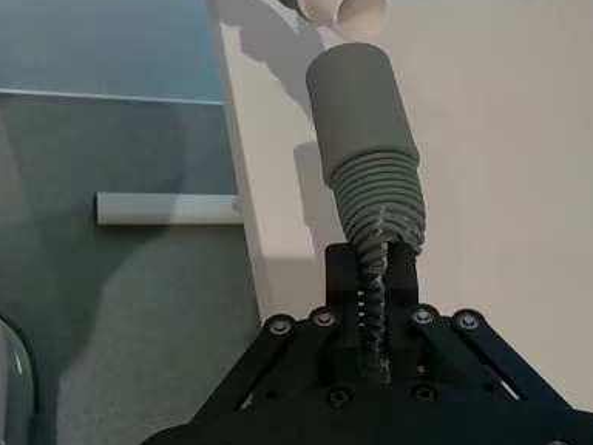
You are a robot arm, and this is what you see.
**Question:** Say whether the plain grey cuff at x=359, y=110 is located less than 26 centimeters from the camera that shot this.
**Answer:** Yes.

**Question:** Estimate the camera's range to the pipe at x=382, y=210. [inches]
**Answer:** Estimated at 6.7 inches.

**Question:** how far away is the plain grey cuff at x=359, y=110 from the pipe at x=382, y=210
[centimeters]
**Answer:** Just about 3.4 centimeters.

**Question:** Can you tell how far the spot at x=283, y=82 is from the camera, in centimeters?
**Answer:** The depth is 33.7 centimeters.

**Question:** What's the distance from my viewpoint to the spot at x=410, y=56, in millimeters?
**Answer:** About 407 millimeters from the camera.

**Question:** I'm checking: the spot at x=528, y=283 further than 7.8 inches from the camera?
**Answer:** Yes.

